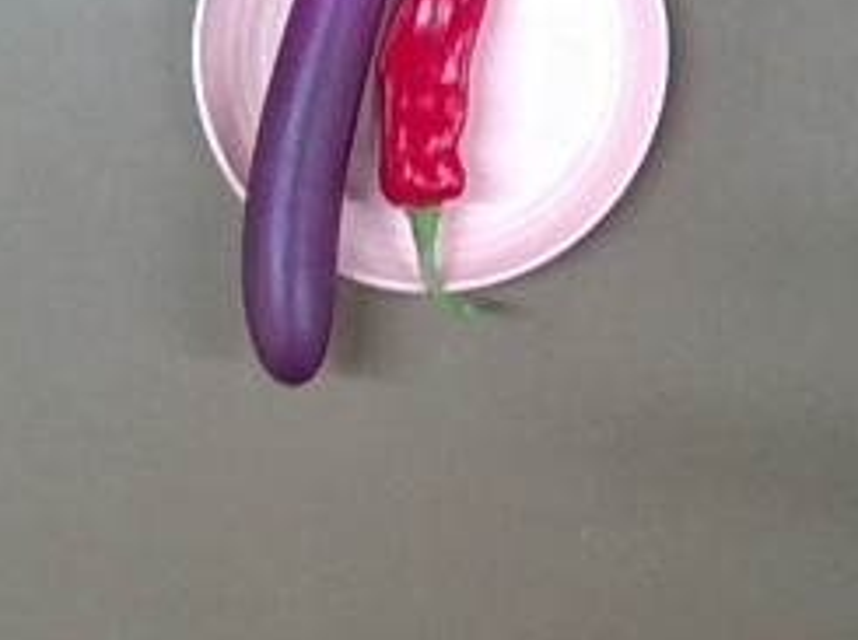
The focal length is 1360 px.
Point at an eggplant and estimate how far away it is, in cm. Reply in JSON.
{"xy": [327, 96], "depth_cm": 53.1}
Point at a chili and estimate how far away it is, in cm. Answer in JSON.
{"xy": [436, 43], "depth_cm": 54.5}
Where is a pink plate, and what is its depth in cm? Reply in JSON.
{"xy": [572, 61], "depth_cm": 58.0}
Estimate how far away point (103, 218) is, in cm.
61.1
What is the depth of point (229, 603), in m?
0.632
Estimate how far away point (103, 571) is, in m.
0.634
